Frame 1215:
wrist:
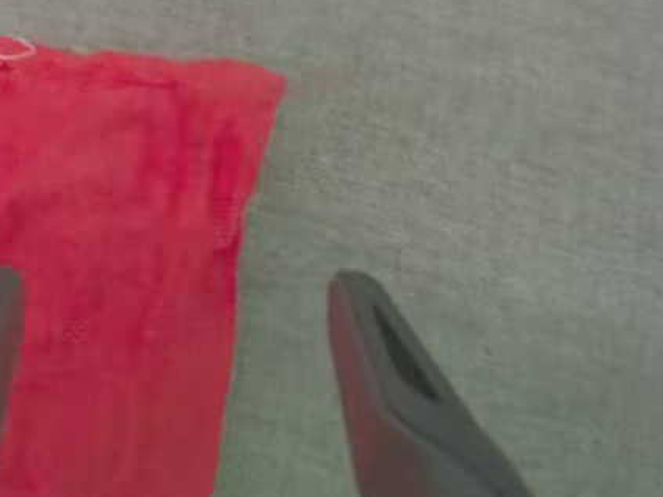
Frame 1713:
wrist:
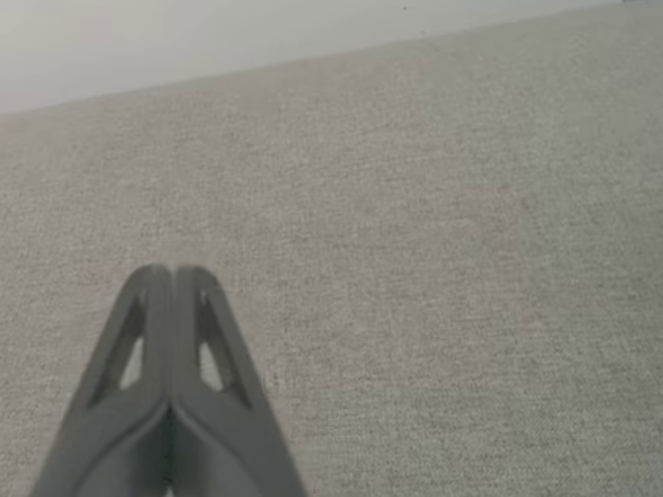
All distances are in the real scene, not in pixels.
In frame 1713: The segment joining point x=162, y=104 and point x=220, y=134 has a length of 0.073m.
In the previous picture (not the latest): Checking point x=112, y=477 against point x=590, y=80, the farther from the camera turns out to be point x=590, y=80.
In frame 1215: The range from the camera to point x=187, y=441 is 0.137m.
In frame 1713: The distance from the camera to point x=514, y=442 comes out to 0.239m.
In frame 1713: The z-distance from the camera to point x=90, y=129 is 0.432m.
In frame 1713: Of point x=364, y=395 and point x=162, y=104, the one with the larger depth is point x=162, y=104.
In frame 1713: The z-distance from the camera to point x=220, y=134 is 0.398m.
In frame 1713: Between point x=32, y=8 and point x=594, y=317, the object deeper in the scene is point x=32, y=8.
